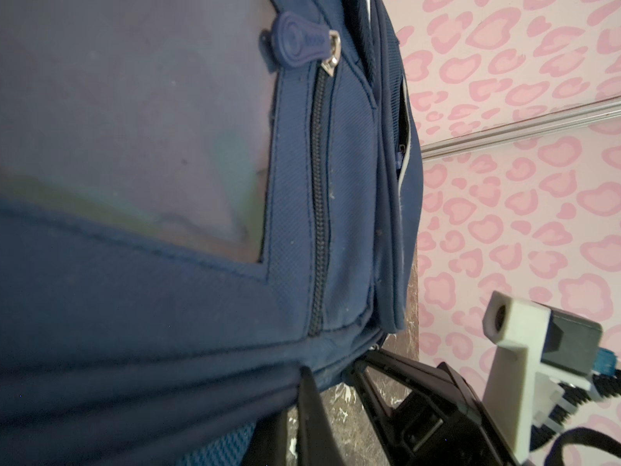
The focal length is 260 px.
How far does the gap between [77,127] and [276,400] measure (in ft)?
0.254

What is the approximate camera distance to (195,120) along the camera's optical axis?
0.060 meters

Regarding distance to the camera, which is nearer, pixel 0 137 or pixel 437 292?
pixel 0 137

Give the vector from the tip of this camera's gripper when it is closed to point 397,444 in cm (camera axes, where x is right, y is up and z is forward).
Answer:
(6.7, -8.3, 8.8)

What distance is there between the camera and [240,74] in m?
0.071

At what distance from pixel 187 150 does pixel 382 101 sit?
120 mm

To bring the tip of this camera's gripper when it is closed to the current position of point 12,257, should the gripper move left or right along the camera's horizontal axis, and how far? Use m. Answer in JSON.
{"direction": "left", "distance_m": 0.040}

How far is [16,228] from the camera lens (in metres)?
0.039

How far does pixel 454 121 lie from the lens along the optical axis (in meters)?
0.703

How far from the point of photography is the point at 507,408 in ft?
0.561

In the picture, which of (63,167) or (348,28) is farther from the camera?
(348,28)

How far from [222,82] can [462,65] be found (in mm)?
648

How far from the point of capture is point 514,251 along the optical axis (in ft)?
2.199

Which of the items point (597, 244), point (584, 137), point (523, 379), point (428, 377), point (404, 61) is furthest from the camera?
point (584, 137)

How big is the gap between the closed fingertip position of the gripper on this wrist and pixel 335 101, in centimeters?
10.4

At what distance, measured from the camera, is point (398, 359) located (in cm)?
20.2

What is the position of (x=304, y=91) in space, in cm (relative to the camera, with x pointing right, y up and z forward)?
(-0.3, 4.7, 9.3)

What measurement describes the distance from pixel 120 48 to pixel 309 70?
6.3cm

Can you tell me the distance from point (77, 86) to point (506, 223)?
32.81 inches

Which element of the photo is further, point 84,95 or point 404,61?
point 404,61

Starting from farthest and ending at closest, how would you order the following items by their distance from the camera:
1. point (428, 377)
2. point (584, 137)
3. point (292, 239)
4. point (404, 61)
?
point (584, 137)
point (404, 61)
point (428, 377)
point (292, 239)

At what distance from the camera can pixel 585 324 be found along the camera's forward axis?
0.161 m

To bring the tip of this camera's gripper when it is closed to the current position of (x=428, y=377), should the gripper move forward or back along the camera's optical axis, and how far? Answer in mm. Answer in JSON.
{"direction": "forward", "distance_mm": 96}

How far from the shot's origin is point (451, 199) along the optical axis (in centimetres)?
76.7

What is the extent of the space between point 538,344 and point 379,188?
13.3 centimetres

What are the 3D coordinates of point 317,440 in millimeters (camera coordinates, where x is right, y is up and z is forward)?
(1, -46, 62)

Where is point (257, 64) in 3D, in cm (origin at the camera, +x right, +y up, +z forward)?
(-1.6, 4.7, 7.6)
